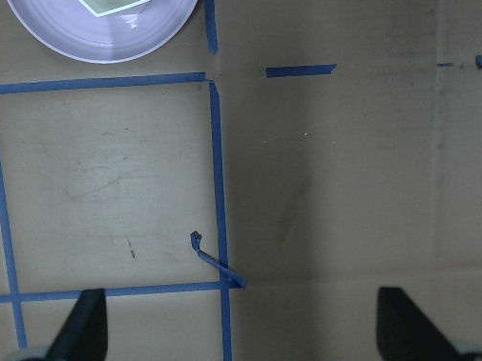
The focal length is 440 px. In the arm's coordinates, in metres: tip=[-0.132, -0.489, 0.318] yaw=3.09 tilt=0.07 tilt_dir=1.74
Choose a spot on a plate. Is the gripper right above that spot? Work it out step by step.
Plate: pixel (51, 13)
Where the gripper would land: (216, 136)
Gap right in the image ≈ -0.168 m
Gap up in the image ≈ 0.129 m
Image right, in the arm's axes = (cos(yaw), sin(yaw)) = (cos(3.09), sin(3.09)) = (-0.999, 0.052)
Image up, in the arm's axes = (-sin(yaw), cos(yaw)) = (-0.052, -0.999)
Move = gap right × image right + gap up × image up = -0.168 × (-0.999, 0.052) + 0.129 × (-0.052, -0.999) = (0.161, -0.138) m
Target = tip + move = (-0.132, -0.489) + (0.161, -0.138) = (0.029, -0.627) m
Distance to move = √(0.161² + (-0.138)²) = 0.212 m
Lined up (within 0.02 m)? 0.212 ≥ 0.02, so no
